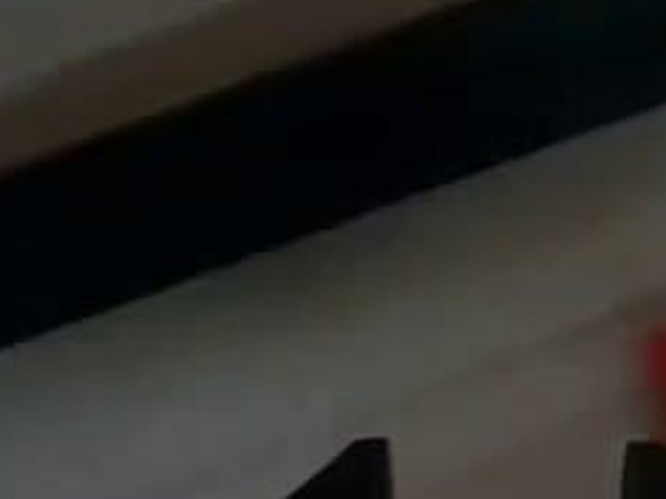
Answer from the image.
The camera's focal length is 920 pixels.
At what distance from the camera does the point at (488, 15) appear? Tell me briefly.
Roughly 0.118m.
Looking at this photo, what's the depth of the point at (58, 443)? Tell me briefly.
0.145m.
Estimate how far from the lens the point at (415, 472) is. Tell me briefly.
About 0.148m.
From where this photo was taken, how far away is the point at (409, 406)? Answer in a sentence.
I'd estimate 0.145m.
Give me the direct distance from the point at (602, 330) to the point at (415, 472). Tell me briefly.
About 0.038m, straight-line.
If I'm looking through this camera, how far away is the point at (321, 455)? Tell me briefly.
Somewhere near 0.147m.
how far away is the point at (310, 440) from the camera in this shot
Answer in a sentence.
That's 0.146m.
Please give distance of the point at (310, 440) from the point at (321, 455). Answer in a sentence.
They're about 0.003m apart.
